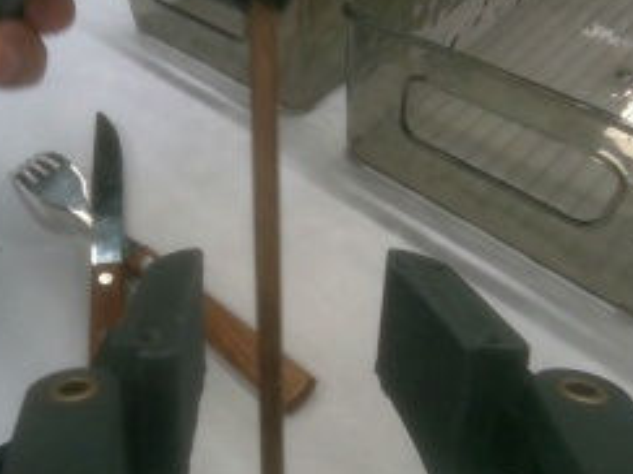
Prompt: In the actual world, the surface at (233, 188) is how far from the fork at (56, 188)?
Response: 3.3 inches

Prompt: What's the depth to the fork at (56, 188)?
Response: 10.1 inches

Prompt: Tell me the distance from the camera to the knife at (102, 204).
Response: 10.0 inches

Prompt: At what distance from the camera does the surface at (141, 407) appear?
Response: 2.7 inches

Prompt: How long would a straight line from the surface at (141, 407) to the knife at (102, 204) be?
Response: 8.1 inches

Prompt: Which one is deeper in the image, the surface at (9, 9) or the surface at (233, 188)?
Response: the surface at (233, 188)

